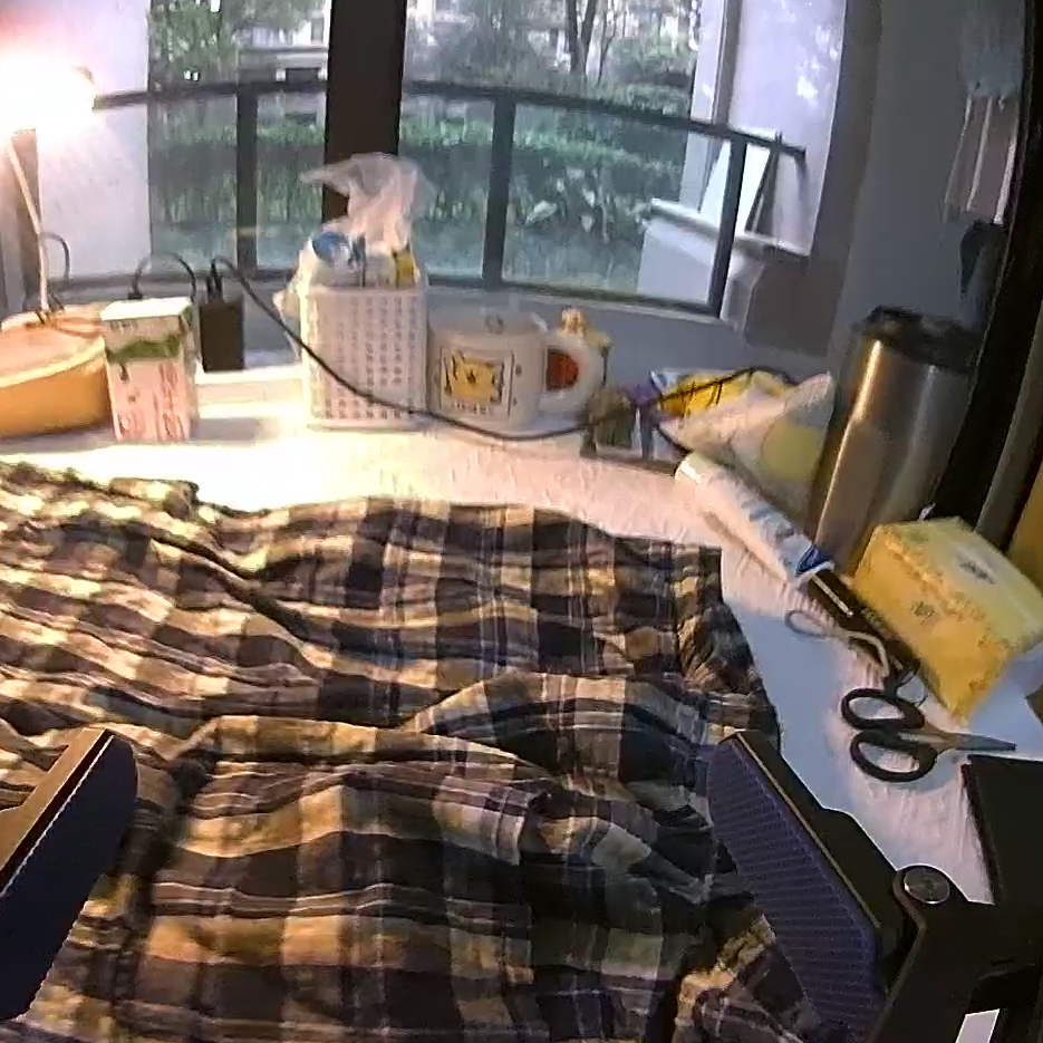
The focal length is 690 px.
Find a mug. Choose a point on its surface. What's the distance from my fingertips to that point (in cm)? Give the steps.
Where the fingertips would meet: at (427, 729), depth ≈ 12.9 cm
Mug: at (486, 358), depth ≈ 51.1 cm
Ahead = object depth - fingertip depth = 51.1 - 12.9 = 38.2 cm
Right of the fingertips ≈ 4.9 cm
Down from the fingertips ≈ -17.6 cm
Distance = sqrt(ahead^2 + right^2 + down^2) = sqrt(38.2^2 + 4.9^2 + (-17.6)^2) = 42.3 cm
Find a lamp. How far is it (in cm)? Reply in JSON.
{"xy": [16, 96], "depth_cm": 36.4}
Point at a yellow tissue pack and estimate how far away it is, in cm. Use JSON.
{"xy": [976, 625], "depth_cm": 26.1}
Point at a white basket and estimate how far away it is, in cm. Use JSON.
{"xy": [369, 332], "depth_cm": 49.7}
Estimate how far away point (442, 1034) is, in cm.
14.3
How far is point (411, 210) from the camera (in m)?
0.528
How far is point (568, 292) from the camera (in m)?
2.183
